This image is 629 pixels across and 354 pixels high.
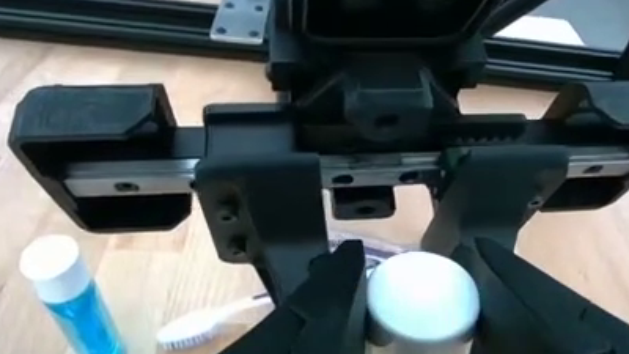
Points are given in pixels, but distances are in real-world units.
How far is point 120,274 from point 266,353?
0.286 meters

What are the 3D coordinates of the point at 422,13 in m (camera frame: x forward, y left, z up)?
(0.121, -0.026, 0.040)

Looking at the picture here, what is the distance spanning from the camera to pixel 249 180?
0.403 feet

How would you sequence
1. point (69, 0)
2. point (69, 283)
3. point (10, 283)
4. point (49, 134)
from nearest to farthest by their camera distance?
point (49, 134), point (69, 283), point (10, 283), point (69, 0)

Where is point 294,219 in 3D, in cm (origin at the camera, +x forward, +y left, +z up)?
(12.8, 0.5, -1.1)

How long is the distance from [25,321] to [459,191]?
26.9cm

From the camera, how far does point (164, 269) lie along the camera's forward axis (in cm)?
32.8

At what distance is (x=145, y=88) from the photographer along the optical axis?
0.433 ft

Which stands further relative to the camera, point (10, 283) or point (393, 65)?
point (10, 283)

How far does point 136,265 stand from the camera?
32.9cm

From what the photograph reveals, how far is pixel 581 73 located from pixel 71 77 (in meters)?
0.502

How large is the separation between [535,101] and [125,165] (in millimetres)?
457

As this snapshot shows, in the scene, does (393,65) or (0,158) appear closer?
(393,65)

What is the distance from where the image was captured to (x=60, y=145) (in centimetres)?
12.9

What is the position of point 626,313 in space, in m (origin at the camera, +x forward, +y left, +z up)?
(0.325, -0.211, -0.093)

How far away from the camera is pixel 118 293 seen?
0.314 m

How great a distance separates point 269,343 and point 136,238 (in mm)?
300

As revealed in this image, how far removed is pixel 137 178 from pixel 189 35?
1.257 feet

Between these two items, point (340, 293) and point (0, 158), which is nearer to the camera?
point (340, 293)

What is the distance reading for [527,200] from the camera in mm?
131

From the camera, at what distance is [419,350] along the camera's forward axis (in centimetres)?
8.9

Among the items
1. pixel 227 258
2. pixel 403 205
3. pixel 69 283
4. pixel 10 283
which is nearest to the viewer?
pixel 227 258

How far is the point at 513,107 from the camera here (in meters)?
0.488
